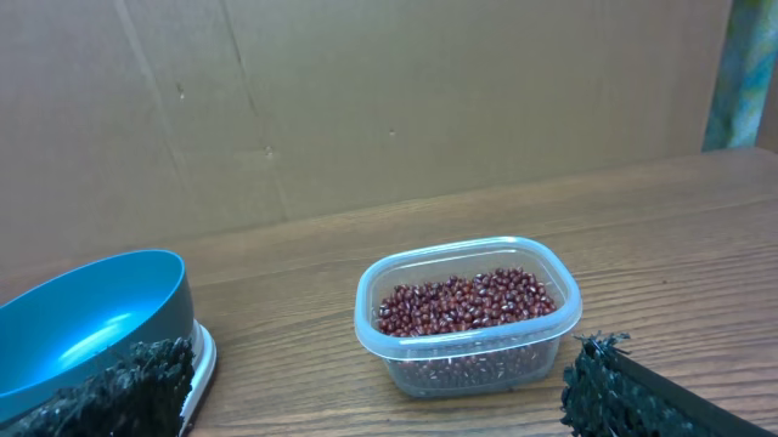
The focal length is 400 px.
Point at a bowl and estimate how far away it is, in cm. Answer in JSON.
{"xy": [484, 359], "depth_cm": 26.3}
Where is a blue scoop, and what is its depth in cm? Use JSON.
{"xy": [114, 304], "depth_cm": 38.2}
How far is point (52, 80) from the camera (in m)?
0.560
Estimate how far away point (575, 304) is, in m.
0.257
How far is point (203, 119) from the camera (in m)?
0.588
